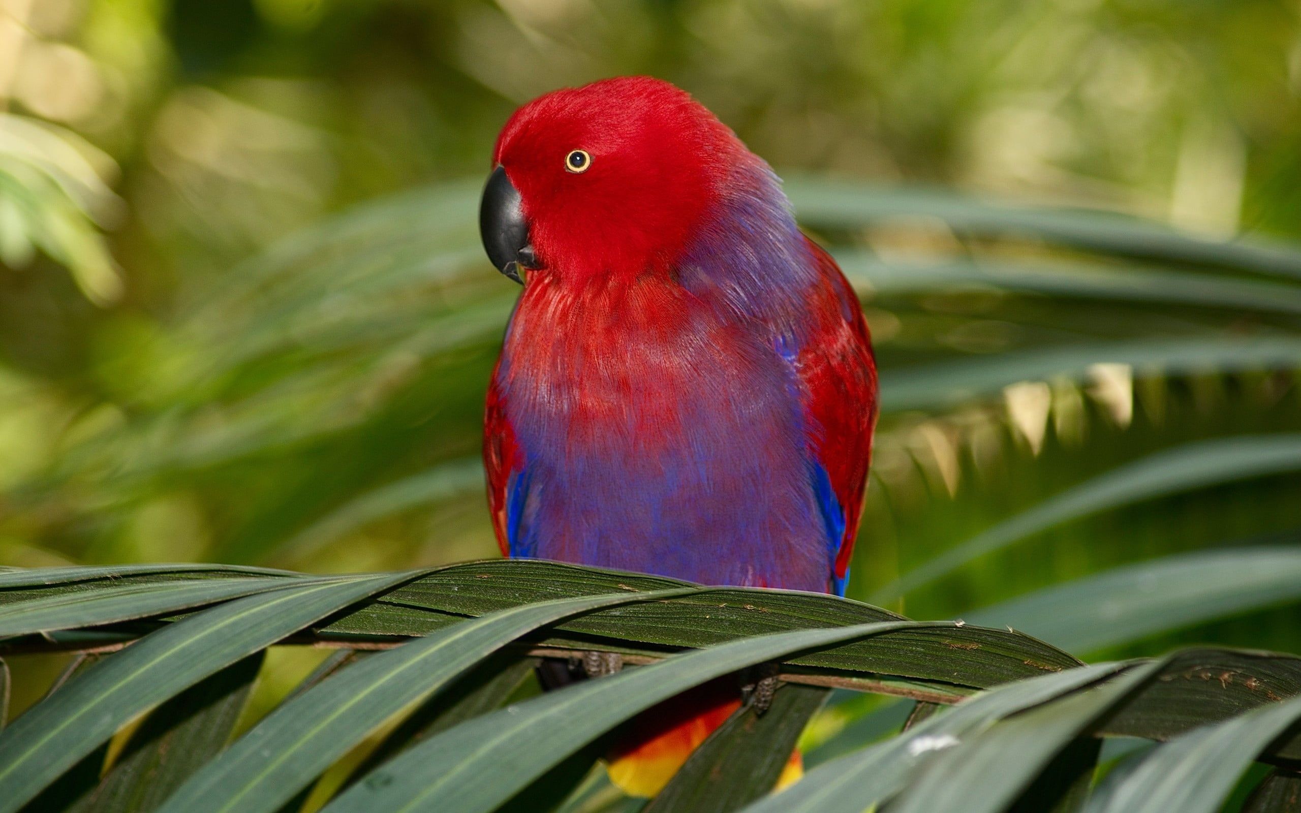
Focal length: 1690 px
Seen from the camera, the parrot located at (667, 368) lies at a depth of 24.7 inches.
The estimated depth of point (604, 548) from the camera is 25.9 inches.
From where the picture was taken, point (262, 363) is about 27.2 inches away.
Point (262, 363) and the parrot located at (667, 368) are 7.0 inches apart.
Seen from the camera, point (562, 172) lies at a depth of 26.6 inches.
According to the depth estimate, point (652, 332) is 24.9 inches from the camera.
